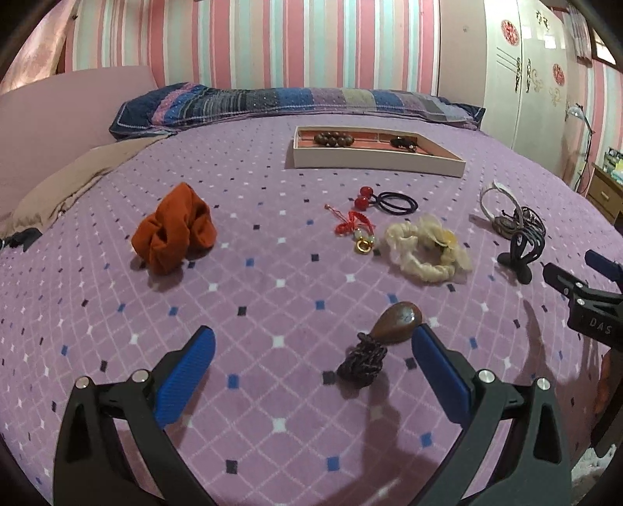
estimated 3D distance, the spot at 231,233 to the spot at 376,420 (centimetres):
20.2
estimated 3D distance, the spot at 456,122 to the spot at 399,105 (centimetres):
43.2
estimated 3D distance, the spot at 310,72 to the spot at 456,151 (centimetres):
138.2
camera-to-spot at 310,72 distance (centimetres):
139.1
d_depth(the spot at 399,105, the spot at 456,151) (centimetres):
47.5
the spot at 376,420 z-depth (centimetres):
10.5
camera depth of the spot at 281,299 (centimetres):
16.6
